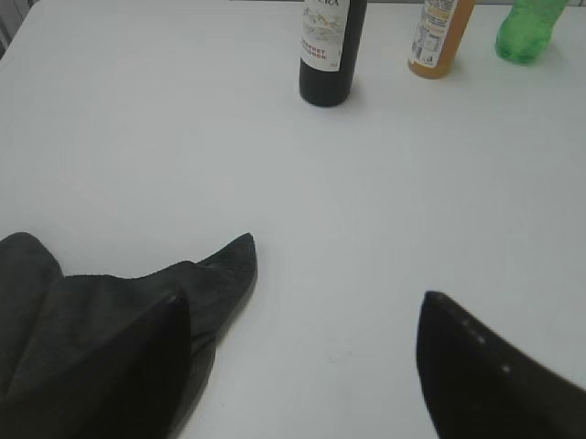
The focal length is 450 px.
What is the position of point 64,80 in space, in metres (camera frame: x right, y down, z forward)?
(-0.231, -0.126, 0.454)

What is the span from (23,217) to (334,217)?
243 millimetres

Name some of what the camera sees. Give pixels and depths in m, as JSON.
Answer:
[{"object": "dark cloth", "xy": [110, 311], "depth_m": 0.296}]

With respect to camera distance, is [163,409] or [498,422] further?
[163,409]

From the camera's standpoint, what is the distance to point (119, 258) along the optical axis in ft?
1.092

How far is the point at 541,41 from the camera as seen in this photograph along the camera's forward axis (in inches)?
21.38

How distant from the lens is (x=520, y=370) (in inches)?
3.15

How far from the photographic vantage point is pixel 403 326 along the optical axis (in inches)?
12.74

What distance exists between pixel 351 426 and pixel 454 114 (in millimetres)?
345

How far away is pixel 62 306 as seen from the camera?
0.952ft

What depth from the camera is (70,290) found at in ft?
0.975

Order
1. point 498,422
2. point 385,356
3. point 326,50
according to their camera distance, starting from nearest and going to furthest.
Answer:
point 498,422 → point 385,356 → point 326,50

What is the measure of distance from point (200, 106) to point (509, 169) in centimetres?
31.1

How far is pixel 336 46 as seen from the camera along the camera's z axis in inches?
16.22

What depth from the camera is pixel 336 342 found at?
310mm

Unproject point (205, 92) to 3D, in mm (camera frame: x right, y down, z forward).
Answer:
(-93, -119, 468)

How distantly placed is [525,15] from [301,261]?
415 millimetres

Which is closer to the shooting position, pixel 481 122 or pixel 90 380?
pixel 90 380
